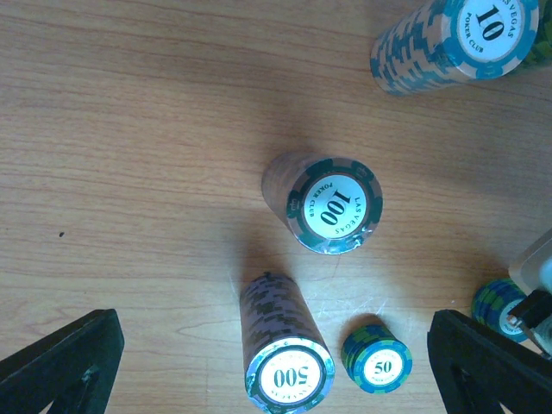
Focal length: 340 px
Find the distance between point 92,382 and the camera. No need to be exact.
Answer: 3 inches.
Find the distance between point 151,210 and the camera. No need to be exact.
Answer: 7 inches.
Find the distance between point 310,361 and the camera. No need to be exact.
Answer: 6 inches.
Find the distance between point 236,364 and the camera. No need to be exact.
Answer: 9 inches.
